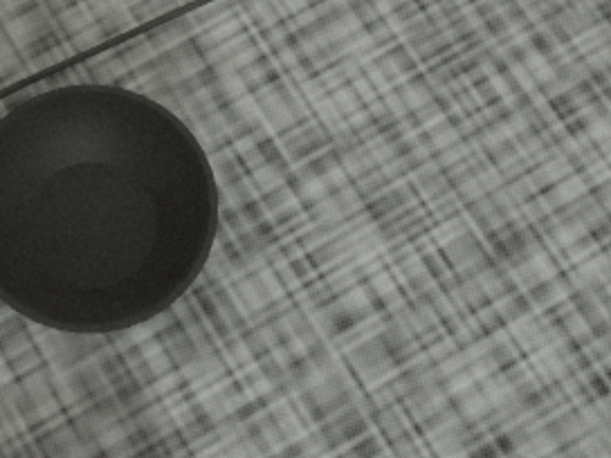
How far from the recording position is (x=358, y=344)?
1.867 feet

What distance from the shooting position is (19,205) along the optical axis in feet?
1.83

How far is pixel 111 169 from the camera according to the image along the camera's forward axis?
568 millimetres

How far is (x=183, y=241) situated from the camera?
0.56m

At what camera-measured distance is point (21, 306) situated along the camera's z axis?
51.8 centimetres

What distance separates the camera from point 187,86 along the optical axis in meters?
0.59

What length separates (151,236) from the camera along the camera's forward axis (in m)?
0.56

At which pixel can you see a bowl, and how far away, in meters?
(88, 209), 0.563 meters

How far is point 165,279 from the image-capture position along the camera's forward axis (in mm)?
550

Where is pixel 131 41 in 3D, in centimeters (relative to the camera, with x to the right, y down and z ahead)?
(-7.6, -8.2, 58.7)
